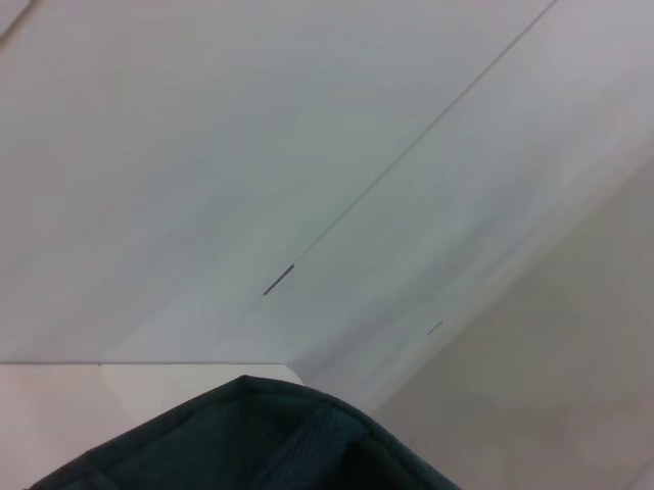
Input: Work out how far the point at x=467, y=108 is from the point at x=533, y=431. Give it in cm. Round it.
Output: 117
Input: What's the distance from my viewpoint to the point at x=526, y=143? Give it in cm. Round it.
Output: 79
Input: Depth check: which is nearer the camera, the point at x=533, y=431 or the point at x=450, y=285?
Output: point at x=450, y=285
Input: For my depth test, please say which of the point at x=589, y=263 and the point at x=467, y=108 is the farther object.
Output: point at x=589, y=263
Input: How distant is the point at x=589, y=263 from the point at x=474, y=14? Give it in cm. Round it.
Output: 123
Input: Give the 3D distance separating the point at x=526, y=143 and the point at x=641, y=439. Give it in cm. Round it.
Output: 103
Input: If I'm looking through this camera, how far away is the point at x=474, y=14? Give it in cm. Round it.
Output: 48
